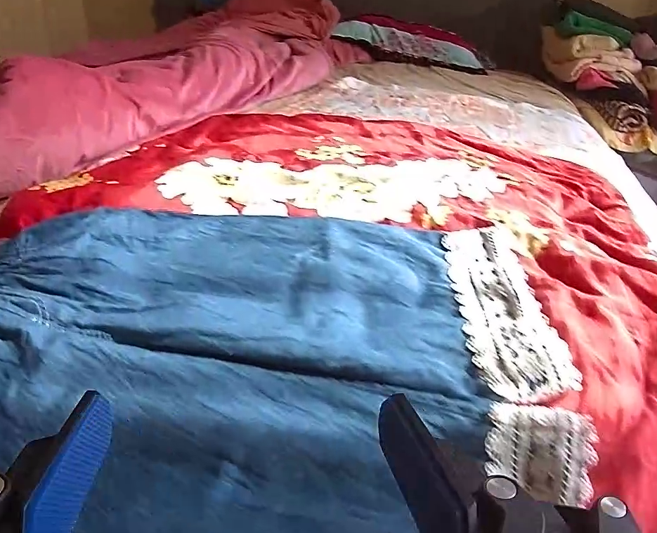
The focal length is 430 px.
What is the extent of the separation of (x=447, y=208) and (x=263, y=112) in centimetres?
53.3

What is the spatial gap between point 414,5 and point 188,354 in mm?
1997

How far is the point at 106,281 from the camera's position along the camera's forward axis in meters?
0.323

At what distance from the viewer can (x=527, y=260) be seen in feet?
1.271

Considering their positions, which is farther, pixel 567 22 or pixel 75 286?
pixel 567 22

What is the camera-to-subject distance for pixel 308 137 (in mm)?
667

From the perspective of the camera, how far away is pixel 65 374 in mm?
243

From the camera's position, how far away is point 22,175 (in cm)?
51.1

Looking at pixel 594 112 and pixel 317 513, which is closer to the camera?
pixel 317 513

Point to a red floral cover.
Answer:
[636,347]

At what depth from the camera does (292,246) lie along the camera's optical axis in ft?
1.265

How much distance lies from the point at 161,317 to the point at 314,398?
125 millimetres

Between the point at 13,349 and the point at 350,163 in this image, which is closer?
the point at 13,349

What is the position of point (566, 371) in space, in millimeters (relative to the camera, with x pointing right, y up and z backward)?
(165, -67, -256)

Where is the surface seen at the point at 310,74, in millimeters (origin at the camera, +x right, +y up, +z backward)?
(-33, 535, -1125)

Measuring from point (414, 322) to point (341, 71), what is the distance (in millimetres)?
1230

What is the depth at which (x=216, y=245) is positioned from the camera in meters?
0.386

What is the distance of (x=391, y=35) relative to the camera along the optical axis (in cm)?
154.6
